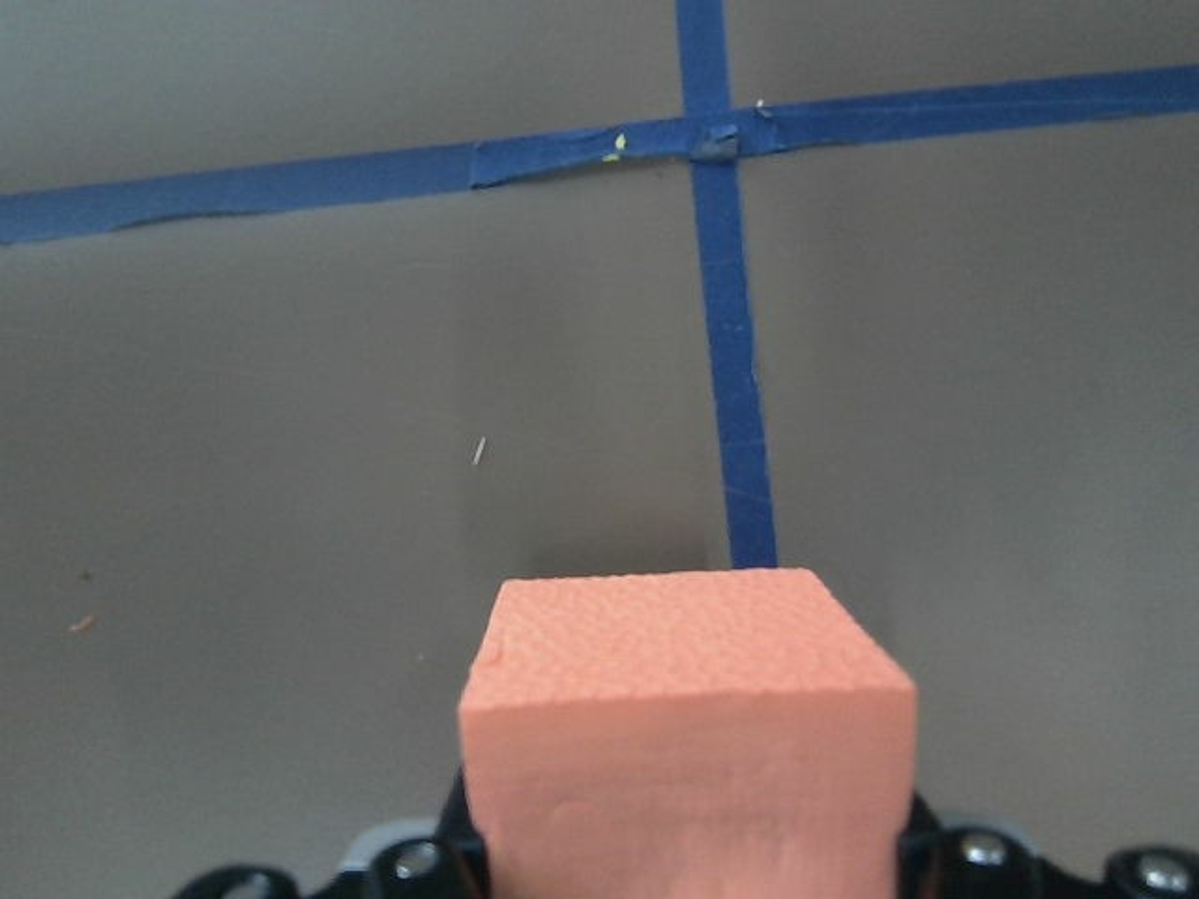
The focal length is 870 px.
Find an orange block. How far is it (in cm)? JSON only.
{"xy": [694, 735], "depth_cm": 11.5}
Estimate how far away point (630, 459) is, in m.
0.182
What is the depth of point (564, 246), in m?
0.180
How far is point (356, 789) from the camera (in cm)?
18.2
